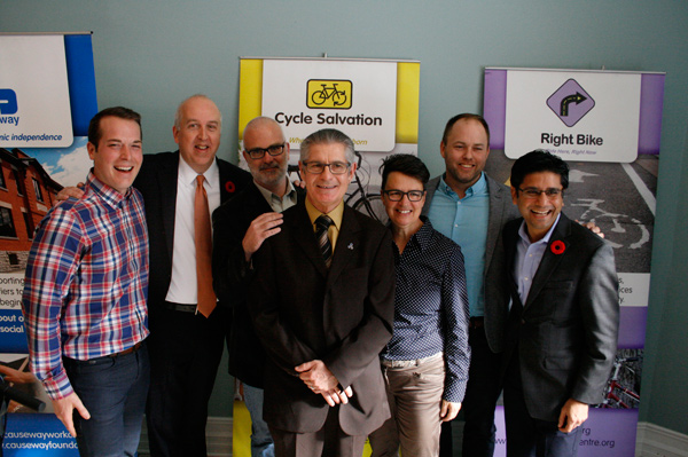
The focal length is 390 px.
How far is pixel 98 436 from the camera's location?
1.70 metres

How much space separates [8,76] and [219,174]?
5.93 feet

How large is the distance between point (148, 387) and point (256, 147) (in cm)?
130

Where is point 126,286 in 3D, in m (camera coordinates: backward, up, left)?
(-1.72, -0.26, 0.96)

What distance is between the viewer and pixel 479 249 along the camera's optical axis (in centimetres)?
207

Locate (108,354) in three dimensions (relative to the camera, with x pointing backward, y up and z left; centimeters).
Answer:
(-167, -54, 102)

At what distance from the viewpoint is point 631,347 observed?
8.75ft

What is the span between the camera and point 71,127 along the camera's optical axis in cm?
260

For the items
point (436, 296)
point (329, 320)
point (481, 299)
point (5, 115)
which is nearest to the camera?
point (329, 320)

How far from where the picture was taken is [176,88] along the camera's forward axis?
273 cm

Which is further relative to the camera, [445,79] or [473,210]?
[445,79]

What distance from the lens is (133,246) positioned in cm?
176

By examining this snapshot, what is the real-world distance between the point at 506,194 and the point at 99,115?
205cm

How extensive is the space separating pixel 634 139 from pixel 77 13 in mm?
3910

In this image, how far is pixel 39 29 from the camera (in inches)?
106

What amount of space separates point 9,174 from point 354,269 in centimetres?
261

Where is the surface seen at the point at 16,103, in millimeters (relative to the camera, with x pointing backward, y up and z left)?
(-2594, 836, 2190)

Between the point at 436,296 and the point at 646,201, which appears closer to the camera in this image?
the point at 436,296

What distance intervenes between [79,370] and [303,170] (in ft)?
4.23

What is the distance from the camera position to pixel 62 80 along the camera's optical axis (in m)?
2.57

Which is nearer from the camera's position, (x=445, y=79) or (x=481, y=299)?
(x=481, y=299)

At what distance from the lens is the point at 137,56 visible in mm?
2707

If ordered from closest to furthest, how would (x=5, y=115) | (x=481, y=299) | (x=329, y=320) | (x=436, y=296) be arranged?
(x=329, y=320) < (x=436, y=296) < (x=481, y=299) < (x=5, y=115)
